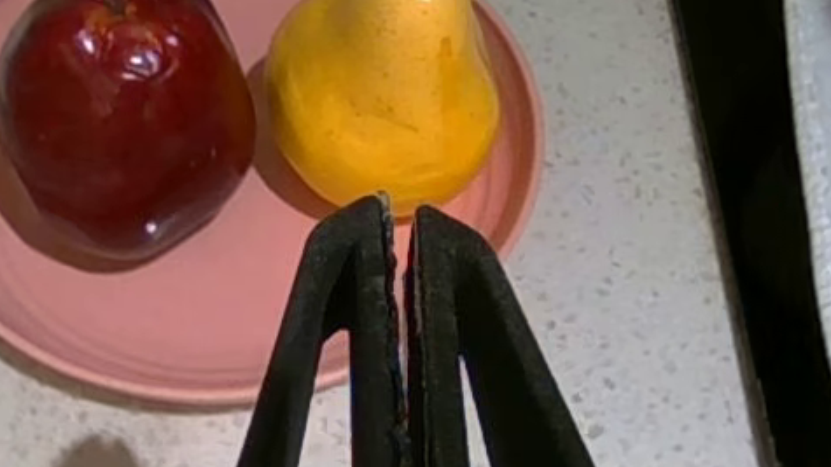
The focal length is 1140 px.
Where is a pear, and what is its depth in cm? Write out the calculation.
Location: (377, 67)
Edges: (266, 95), (488, 64)
Size in the image = √((488 − 266)² + (95 − 64)²) = 224 px
True size ≈ 6.7 cm
Depth = focal length × true size / size in the image = 1140 × 6.7 / 224 = 34.1 cm
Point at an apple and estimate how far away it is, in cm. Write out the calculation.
Location: (119, 90)
Edges: (14, 167), (228, 38)
Size in the image = √((228 − 14)² + (167 − 38)²) = 250 px
True size ≈ 7.0 cm
Depth = focal length × true size / size in the image = 1140 × 7.0 / 250 = 31.9 cm
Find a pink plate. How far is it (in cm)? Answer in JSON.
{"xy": [158, 329], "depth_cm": 35.4}
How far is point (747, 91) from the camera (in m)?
0.41
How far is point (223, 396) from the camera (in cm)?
33.0
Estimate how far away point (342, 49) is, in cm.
32.4
